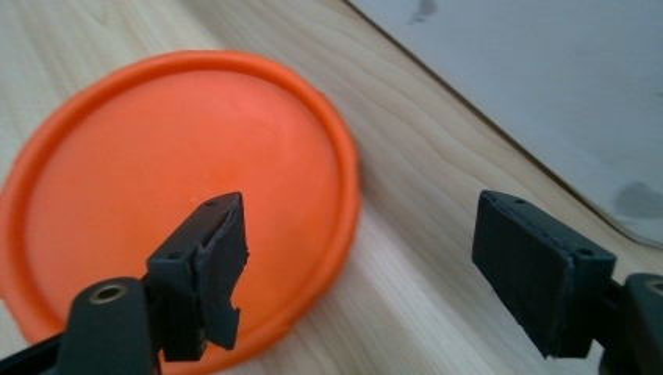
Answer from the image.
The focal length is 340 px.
Q: What is the distance between the camera and the disc at pixel <180, 180>, in inches?
A: 6.4 inches
Q: What is the depth value of the surface at <393, 163>, in inches?
A: 6.9 inches
Q: depth from camera for the surface at <343, 203>
(in inches)
A: 5.9 inches
Q: what depth is the surface at <612, 333> at
(in inches)
A: 2.5 inches
Q: Checking: how far is the surface at <179, 139> from my camera right now, in inches?
A: 6.6 inches
